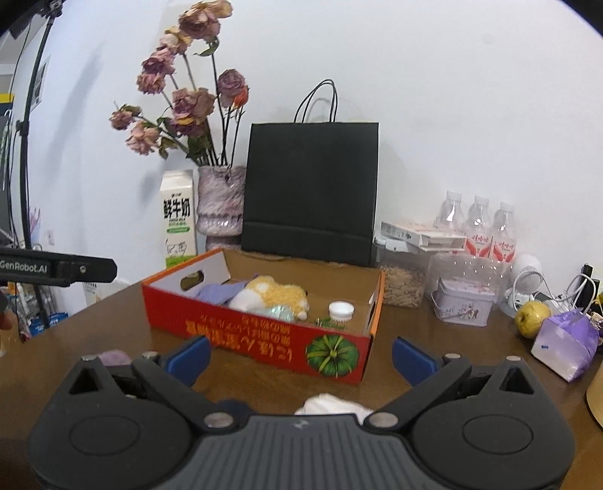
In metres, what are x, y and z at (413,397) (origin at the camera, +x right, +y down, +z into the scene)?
(0.029, 0.033, 0.064)

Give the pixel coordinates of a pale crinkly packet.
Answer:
(277, 310)

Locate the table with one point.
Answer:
(112,320)

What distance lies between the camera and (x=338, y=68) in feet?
1.614

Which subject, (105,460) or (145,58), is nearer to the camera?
(105,460)

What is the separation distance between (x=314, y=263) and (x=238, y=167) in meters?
0.245

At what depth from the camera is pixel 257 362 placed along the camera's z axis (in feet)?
1.088

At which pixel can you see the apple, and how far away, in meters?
[531,319], 0.353 meters

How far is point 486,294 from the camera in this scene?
417mm

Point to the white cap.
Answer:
(341,310)

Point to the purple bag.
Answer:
(567,341)

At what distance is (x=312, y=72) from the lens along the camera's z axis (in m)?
0.512

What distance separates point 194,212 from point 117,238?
0.540 m

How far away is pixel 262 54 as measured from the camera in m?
0.525

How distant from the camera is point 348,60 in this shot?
479 millimetres

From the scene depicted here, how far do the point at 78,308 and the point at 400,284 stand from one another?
1507 millimetres

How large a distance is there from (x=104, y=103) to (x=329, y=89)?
2.822 ft

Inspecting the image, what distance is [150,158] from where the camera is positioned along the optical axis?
70.9cm

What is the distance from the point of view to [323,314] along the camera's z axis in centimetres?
46.6

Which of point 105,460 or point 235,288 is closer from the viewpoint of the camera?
point 105,460

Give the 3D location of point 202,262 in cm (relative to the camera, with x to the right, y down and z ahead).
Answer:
(-18.8, -1.8, 49.9)

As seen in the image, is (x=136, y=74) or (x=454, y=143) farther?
(x=136, y=74)
